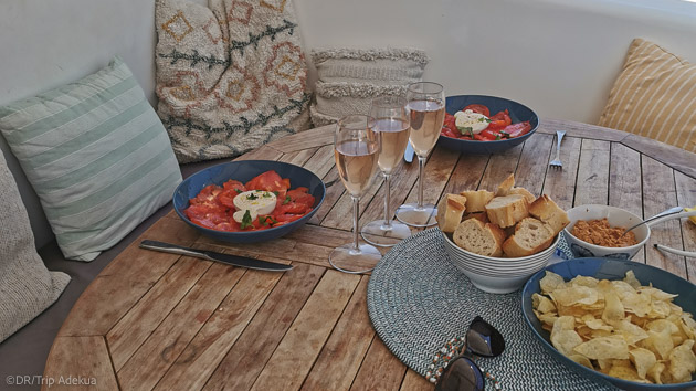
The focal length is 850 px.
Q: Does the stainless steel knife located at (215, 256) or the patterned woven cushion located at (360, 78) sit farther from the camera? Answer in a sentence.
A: It would be the patterned woven cushion.
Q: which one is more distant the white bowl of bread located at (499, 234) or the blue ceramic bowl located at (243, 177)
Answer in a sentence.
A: My answer is the blue ceramic bowl.
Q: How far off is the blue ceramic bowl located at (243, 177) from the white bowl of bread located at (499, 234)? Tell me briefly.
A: Close to 0.51 m.
